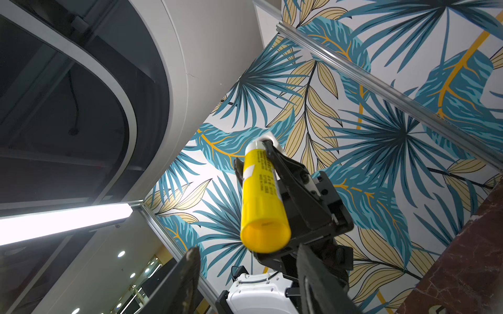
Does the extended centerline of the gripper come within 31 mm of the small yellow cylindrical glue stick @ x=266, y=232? Yes.
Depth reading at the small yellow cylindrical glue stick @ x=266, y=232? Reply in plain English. 93 mm, roughly.
